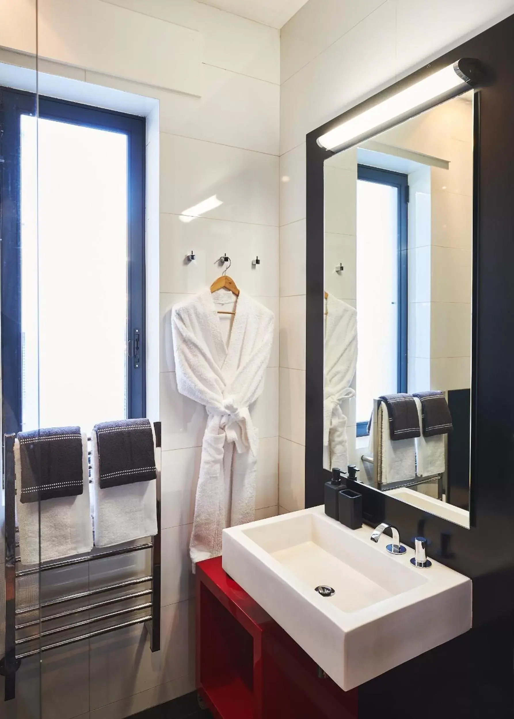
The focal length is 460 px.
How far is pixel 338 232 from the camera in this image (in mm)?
1619

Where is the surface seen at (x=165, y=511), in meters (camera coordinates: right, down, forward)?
(-0.34, 0.57, 1.73)

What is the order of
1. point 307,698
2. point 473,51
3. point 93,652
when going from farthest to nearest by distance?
point 93,652 > point 307,698 > point 473,51

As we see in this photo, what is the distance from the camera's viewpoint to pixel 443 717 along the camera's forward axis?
1.21 meters

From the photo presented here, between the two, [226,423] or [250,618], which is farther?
[226,423]

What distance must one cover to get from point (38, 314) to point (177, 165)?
0.84m

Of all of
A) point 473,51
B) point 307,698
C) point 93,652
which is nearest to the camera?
point 473,51

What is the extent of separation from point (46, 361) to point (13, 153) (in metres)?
0.87

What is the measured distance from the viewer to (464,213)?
3.82 feet

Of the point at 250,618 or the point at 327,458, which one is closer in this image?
the point at 250,618

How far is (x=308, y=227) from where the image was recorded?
177 centimetres

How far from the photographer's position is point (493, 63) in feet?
3.57

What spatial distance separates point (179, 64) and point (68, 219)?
27.4 inches

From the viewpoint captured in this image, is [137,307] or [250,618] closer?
[250,618]

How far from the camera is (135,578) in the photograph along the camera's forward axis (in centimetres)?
173

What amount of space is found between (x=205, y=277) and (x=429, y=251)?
0.84m

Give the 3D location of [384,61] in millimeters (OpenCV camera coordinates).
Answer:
(386, -905, 1408)

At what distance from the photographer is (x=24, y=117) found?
1021 millimetres

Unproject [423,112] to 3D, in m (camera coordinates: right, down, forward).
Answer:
(0.45, -0.67, 1.26)

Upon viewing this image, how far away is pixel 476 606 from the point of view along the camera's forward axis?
115cm

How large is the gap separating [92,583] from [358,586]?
3.19ft

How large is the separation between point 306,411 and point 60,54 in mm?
1487

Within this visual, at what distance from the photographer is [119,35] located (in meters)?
1.59
